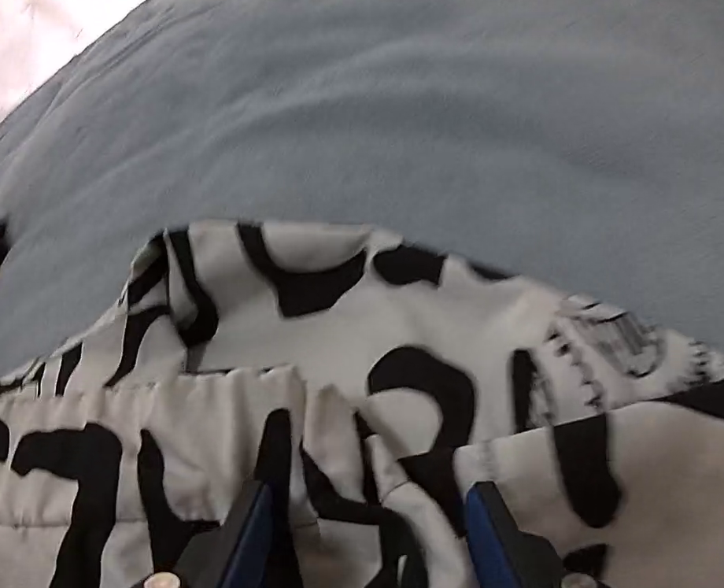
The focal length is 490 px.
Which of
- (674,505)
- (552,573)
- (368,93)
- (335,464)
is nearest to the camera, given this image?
(552,573)

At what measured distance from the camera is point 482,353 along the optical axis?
149 millimetres

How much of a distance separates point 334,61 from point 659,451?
28.2cm

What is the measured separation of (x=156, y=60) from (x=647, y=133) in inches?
19.39

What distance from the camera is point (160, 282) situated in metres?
0.191

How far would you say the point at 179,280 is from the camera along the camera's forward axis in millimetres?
189

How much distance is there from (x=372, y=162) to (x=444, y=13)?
13.7 centimetres

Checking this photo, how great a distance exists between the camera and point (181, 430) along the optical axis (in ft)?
0.467

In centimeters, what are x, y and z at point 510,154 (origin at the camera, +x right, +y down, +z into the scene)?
(6.1, -6.0, 19.2)

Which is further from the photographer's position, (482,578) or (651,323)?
(651,323)

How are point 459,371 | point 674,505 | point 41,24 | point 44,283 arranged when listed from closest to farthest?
point 674,505, point 459,371, point 44,283, point 41,24

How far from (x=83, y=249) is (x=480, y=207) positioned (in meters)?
0.278

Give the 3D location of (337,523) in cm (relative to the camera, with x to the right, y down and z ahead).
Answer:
(-0.6, 6.0, 11.7)

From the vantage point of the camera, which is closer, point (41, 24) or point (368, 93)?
point (368, 93)

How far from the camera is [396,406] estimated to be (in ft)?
0.490

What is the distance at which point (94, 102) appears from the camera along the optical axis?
1.619 feet

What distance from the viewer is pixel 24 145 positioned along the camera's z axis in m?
0.617

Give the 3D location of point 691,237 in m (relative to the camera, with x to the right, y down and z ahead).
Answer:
(0.113, -0.024, 0.139)

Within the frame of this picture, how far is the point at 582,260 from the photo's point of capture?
15.4 centimetres

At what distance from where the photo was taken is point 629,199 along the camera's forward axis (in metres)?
0.157

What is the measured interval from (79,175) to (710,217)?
1.551ft

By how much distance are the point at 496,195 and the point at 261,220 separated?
0.373ft

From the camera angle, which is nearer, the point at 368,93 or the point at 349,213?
the point at 349,213
